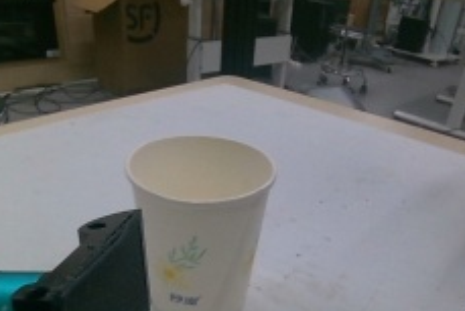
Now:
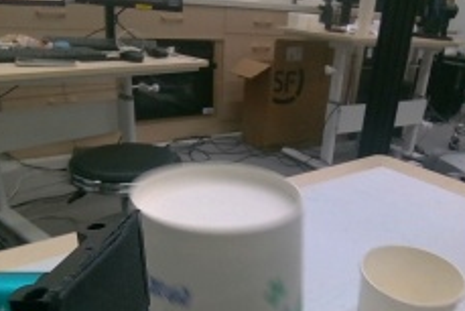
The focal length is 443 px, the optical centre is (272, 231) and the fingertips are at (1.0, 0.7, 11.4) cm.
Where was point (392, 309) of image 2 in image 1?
[171, 217]
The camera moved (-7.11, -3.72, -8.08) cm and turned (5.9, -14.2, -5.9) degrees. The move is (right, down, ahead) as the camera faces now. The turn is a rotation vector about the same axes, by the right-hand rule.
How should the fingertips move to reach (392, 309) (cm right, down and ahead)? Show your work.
Same point in image 1: (171, 217)
Lens distortion: small
Corrected for the turn = (171, 217) rotated by (-5.9, 14.2, 5.9) degrees = (282, 258)
Disparity in x = 282 − 392 = -110 px
Pixels from centre = 282 − 272 = 10 px
Depth = (focal length × move right − pixels from centre × move ahead) ÷ disparity = (443 × (-7.11) − 10 × (-8.08)) ÷ (-110) = (-3149.73 − (-80.8)) ÷ (-110) = -3068.93 ÷ (-110) = 27.9 cm
Right of the camera = (x − centre x) × depth ÷ focal length = (392 − 272) × 27.9 ÷ 443 = 7.6 cm
Down from the camera = (y − centre y) × depth ÷ focal length = (309 − 231) × 27.9 ÷ 443 = 4.9 cm
From the fingertips = (right, down, depth) − fingertips = (7.6, 4.9, 27.9) − (1.0, 0.7, 11.4) = (6.6, 4.2, 16.5) cm
Between the fingers? no
